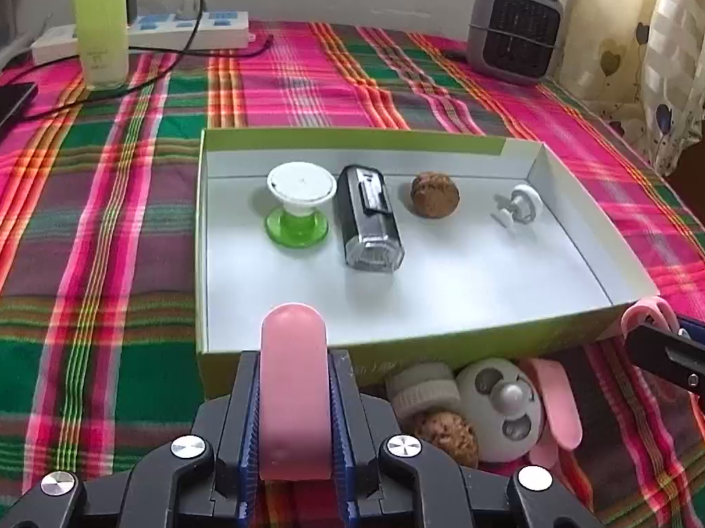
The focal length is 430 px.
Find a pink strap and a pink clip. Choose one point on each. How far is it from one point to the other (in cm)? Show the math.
Pink strap: at (294, 401), depth ≈ 10.3 cm
Pink clip: at (653, 310), depth ≈ 13.2 cm
Difference across the image ≈ 15.3 cm
Depth difference = 13.2 - 10.3 = 2.9 cm
Straight-line distance = sqrt(difference across the image^2 + depth difference^2) = sqrt(15.3^2 + 2.9^2) = 15.6 cm
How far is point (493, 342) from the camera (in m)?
0.159
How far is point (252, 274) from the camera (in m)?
0.208
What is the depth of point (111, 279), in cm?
20.0
